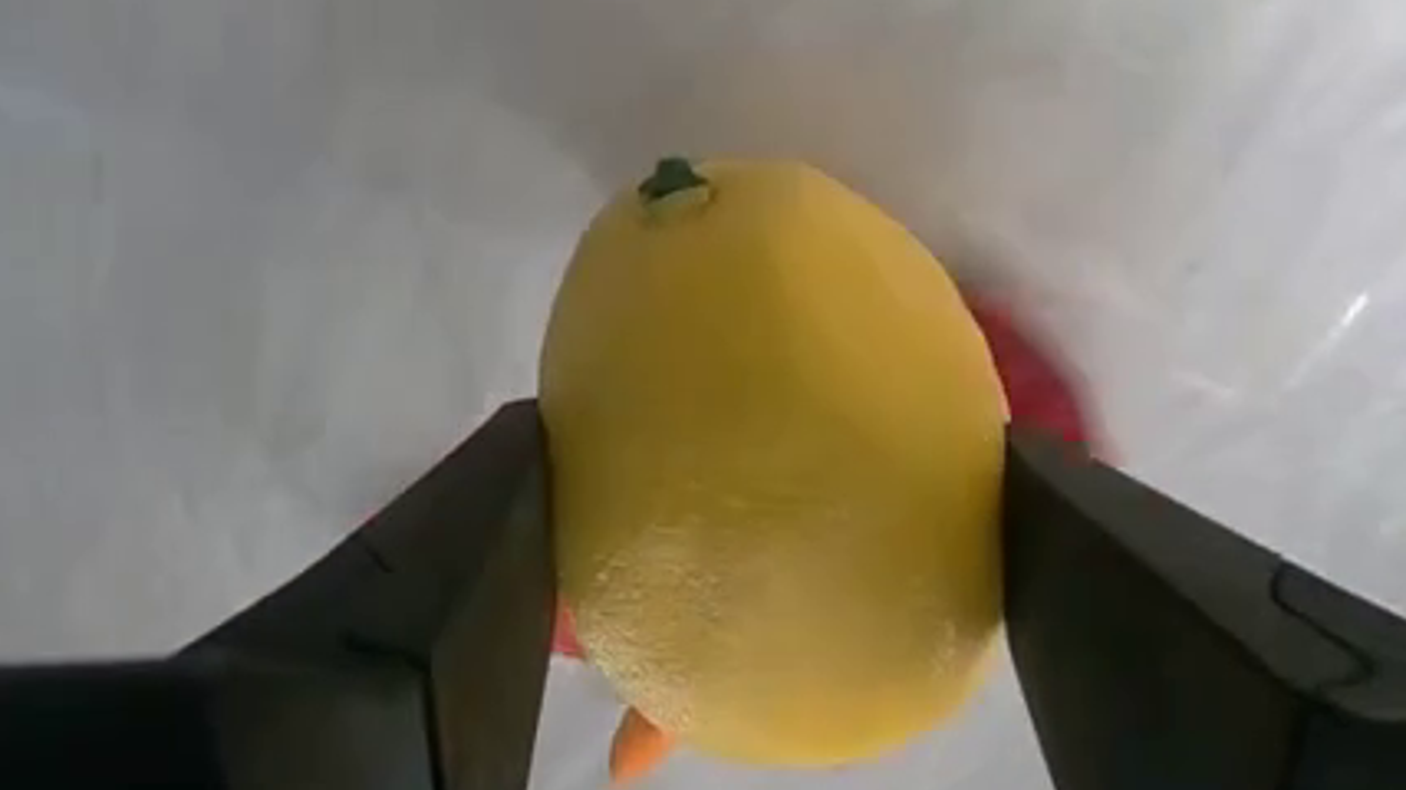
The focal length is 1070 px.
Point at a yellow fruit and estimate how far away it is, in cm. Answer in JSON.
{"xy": [772, 396], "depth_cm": 8.8}
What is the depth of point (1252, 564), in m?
0.07
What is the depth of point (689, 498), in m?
0.09
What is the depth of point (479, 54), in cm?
13.4
